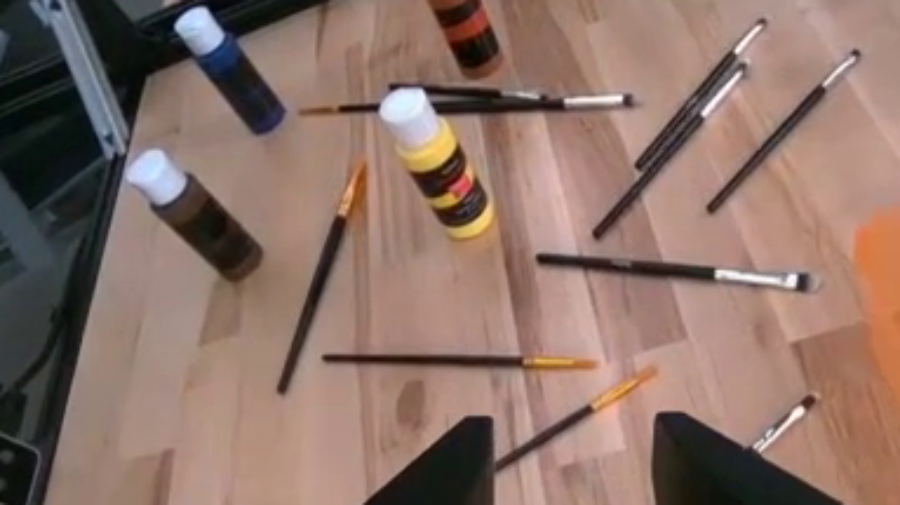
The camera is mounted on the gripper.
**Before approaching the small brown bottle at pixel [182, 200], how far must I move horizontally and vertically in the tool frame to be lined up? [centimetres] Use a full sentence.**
The gripper should go 21.1 cm to the left and 4.4 cm down.

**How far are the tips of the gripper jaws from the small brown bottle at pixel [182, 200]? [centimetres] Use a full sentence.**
The fingertips are 41.7 cm from the small brown bottle at pixel [182, 200].

